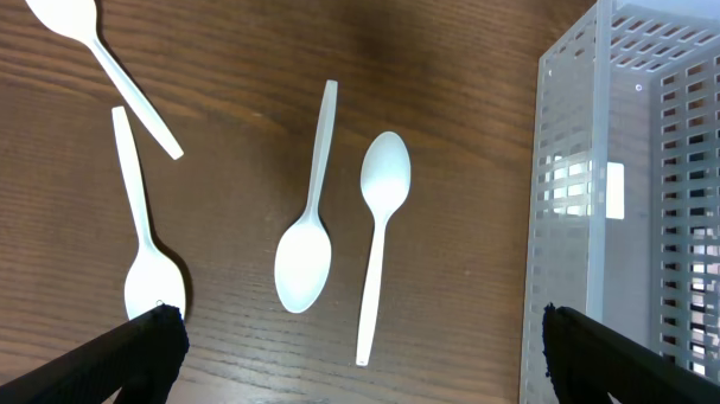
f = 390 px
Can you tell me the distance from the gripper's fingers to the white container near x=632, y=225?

roughly 30.6 centimetres

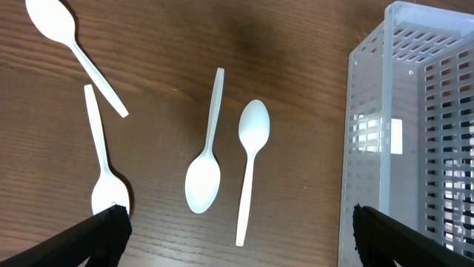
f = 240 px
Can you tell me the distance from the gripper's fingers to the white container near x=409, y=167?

roughly 30.7 centimetres

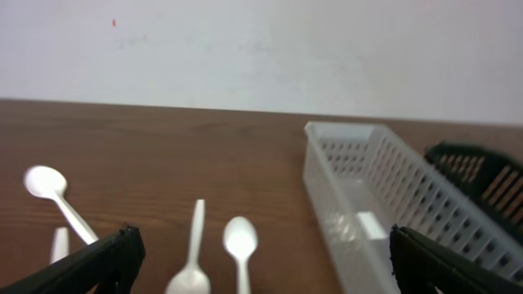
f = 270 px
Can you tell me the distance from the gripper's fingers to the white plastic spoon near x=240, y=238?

roughly 22.2 centimetres

